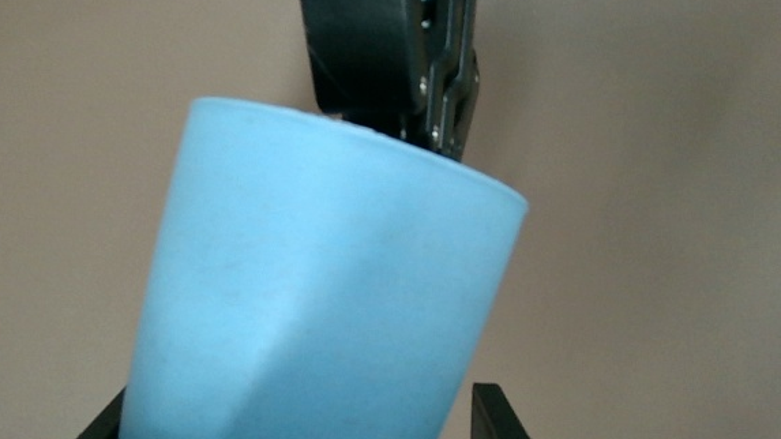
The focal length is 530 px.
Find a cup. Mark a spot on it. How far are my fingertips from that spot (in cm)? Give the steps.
Where the fingertips would meet: at (315, 414), depth ~ 16.4 cm
Cup: at (331, 256), depth ~ 10.8 cm
Forward = object depth - fingertip depth = 10.8 - 16.4 = -5.6 cm
Right of the fingertips ~ 0.7 cm
Down from the fingertips ~ -5.4 cm
Straight-line distance = sqrt(forward**2 + right**2 + down**2) = sqrt((-5.6)**2 + 0.7**2 + (-5.4)**2) = 7.8 cm
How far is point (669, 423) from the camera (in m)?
0.418
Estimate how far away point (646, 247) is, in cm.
42.1
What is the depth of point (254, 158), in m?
0.109
